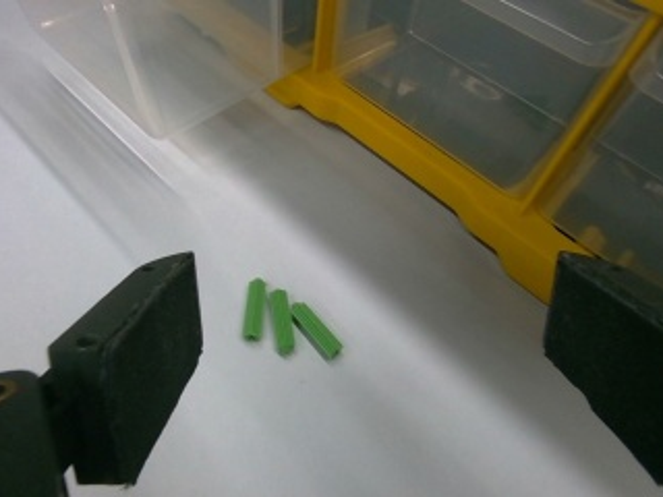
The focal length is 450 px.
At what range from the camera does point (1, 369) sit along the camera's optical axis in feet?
0.504

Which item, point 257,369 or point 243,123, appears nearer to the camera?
point 257,369

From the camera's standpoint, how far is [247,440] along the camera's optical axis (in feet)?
0.484

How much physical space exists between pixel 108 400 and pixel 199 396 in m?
0.097

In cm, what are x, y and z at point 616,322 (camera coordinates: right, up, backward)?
(5.1, -1.3, -8.0)

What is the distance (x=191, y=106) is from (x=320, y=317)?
0.103 meters

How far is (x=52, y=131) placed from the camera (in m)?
0.220

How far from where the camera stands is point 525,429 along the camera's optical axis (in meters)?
0.157

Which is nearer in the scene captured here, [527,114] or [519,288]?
[527,114]

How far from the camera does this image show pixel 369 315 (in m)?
0.178

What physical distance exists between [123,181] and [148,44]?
0.073 meters

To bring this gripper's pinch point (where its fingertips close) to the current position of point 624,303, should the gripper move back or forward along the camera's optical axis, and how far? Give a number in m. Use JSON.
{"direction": "back", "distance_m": 0.035}

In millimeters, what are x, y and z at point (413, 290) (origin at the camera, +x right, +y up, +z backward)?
(34, -18, -186)

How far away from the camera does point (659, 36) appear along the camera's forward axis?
0.382ft

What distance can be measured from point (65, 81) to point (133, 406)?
0.237m

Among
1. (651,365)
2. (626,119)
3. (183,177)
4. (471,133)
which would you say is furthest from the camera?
(183,177)

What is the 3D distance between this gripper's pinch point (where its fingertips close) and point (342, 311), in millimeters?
68

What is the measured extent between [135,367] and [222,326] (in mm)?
101

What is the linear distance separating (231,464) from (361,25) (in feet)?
0.595

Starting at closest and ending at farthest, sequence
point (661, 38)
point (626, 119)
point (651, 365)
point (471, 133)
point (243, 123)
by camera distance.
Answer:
point (651, 365)
point (661, 38)
point (626, 119)
point (471, 133)
point (243, 123)

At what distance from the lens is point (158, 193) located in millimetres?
203

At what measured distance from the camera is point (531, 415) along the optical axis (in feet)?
0.526

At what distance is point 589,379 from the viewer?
0.087m

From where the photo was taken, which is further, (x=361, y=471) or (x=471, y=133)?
(x=471, y=133)

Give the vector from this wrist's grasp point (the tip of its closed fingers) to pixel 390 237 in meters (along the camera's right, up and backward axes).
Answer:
(0.017, 0.012, -0.089)

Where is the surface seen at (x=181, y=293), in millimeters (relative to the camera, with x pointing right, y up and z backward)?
(-29, -9, -88)

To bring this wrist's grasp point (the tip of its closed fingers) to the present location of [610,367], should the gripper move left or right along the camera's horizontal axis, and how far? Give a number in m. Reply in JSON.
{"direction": "right", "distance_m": 0.041}
